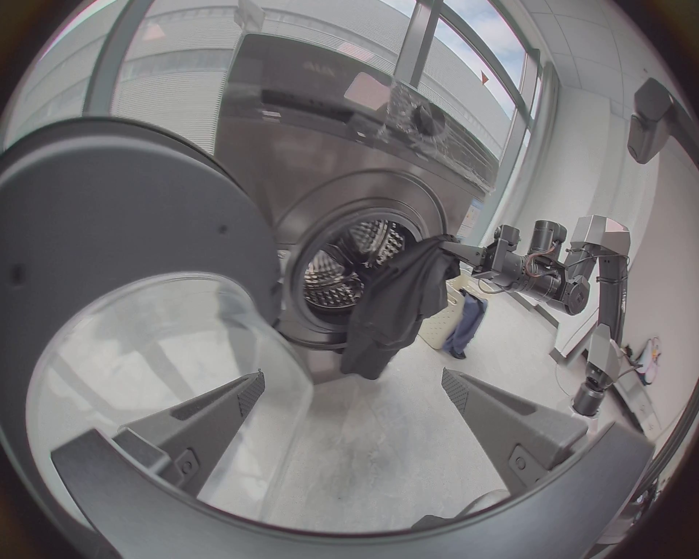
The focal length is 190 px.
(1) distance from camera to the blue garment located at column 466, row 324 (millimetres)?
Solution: The depth is 734 mm.
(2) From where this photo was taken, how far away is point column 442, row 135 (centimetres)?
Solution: That's 26 cm.
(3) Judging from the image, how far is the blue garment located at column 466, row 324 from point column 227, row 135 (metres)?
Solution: About 0.94 m.
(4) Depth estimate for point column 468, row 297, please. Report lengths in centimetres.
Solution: The camera is 73 cm from point column 468, row 297.
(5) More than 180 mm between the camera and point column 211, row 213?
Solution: nope
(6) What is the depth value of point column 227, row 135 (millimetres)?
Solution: The depth is 169 mm.
